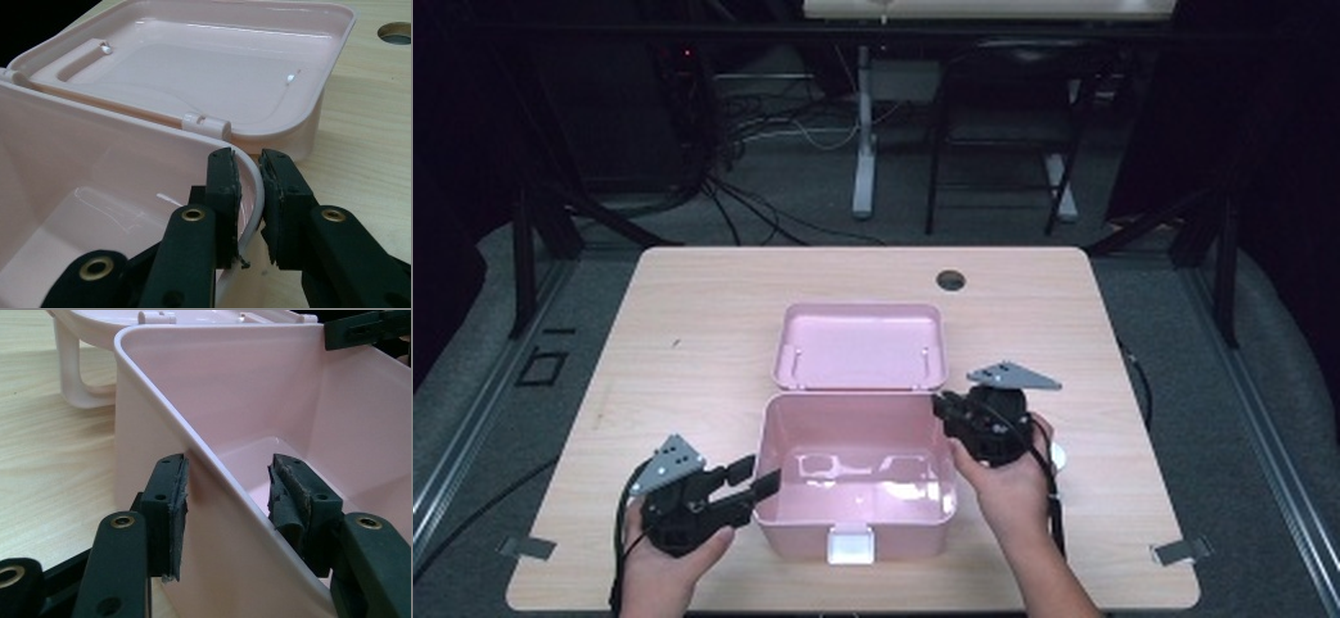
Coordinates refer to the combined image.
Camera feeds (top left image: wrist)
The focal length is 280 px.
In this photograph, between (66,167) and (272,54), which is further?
(66,167)

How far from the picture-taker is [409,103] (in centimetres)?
25.4

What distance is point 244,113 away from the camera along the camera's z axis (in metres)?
0.168

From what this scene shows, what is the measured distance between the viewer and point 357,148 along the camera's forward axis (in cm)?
23.8

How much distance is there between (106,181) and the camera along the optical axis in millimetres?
232

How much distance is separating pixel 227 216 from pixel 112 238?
0.192 m

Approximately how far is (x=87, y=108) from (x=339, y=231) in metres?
0.132

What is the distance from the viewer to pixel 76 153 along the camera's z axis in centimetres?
20.8

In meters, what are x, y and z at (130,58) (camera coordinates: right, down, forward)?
(-0.063, -0.080, 0.238)

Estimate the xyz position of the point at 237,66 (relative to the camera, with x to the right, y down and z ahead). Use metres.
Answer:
(0.024, -0.065, 0.205)

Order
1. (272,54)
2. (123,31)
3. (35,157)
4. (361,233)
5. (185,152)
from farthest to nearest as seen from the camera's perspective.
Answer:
(123,31), (35,157), (272,54), (185,152), (361,233)

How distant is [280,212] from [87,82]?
18.9 cm

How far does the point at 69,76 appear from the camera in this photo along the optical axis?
0.218 meters

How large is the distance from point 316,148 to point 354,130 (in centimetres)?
4.1

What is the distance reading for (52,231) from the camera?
0.254m

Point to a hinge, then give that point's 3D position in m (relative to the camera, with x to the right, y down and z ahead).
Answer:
(207, 122), at (0.001, -0.014, 0.121)

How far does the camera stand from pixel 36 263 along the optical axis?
23.7cm

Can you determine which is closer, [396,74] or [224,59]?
[224,59]
